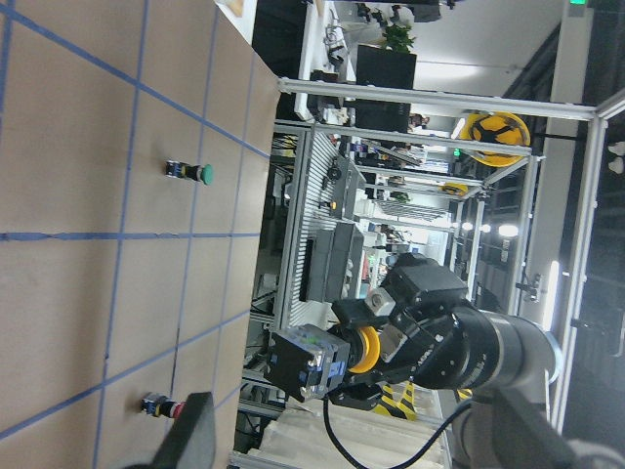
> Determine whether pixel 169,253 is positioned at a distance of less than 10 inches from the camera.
No.
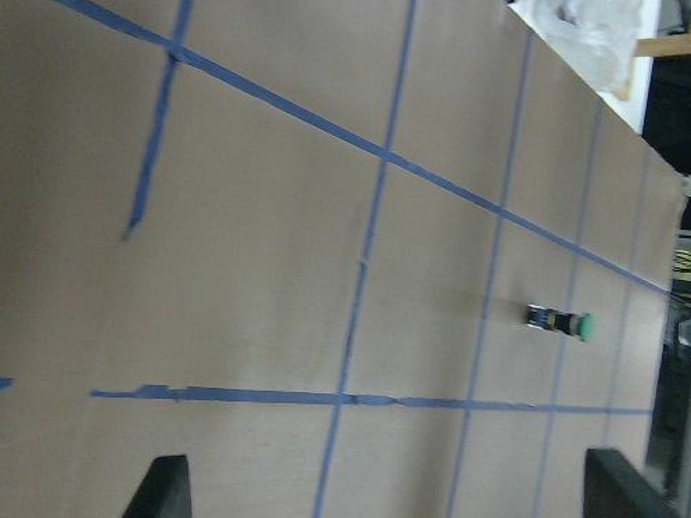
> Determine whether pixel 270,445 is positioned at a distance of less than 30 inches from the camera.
Yes.
